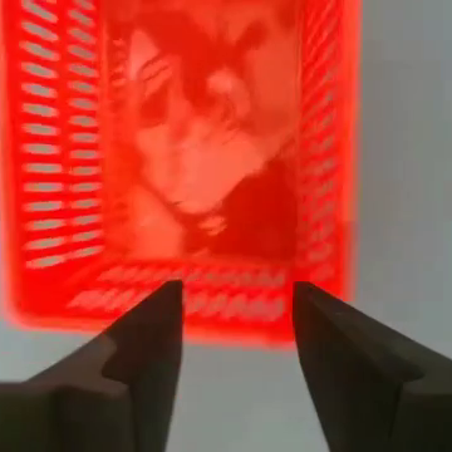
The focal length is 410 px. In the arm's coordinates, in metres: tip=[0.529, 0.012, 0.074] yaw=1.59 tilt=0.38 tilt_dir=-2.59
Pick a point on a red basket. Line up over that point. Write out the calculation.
Red basket: pixel (117, 217)
Going straight down, the gripper lands at: (260, 271)
Gap right in the image ≈ -0.063 m
Gap up in the image ≈ 0.023 m
Image right, in the arm's axes = (cos(yaw), sin(yaw)) = (cos(1.59), sin(1.59)) = (-0.019, 1.000)
Image up, in the arm's axes = (-sin(yaw), cos(yaw)) = (-1.000, -0.019)
Move = gap right × image right + gap up × image up = -0.063 × (-0.019, 1.000) + 0.023 × (-1.000, -0.019) = (-0.022, -0.063) m
Goal = tip + move = (0.529, 0.012) + (-0.022, -0.063) = (0.507, -0.051) m
Length of the move = √((-0.022)² + (-0.063)²) = 0.067 m
Already lined up (within 0.02 m)? 0.067 ≥ 0.02, so no
